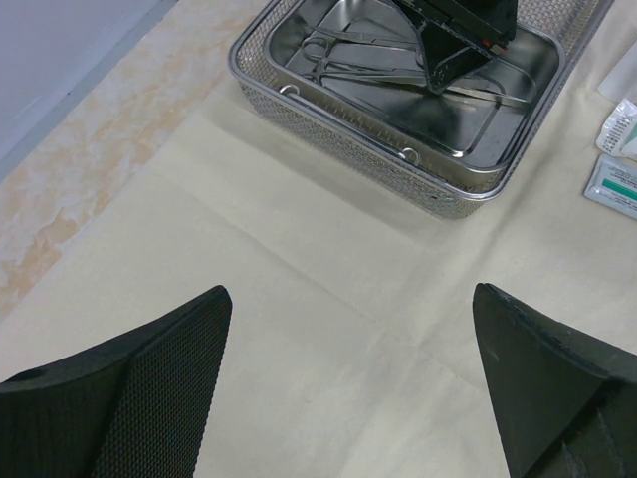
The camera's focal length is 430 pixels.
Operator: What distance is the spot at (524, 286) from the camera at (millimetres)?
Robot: About 348 mm from the camera.
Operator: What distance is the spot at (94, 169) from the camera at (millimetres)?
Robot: About 417 mm from the camera.
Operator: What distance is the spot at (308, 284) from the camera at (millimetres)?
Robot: About 365 mm from the camera.
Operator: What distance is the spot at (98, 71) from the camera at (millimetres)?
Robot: About 455 mm from the camera.
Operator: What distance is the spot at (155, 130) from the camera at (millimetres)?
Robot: About 425 mm from the camera.
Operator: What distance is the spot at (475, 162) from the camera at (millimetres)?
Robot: About 381 mm from the camera.
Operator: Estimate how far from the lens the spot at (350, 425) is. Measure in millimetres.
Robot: It's 328 mm away.
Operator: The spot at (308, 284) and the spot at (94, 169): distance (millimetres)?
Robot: Roughly 232 mm in a straight line.
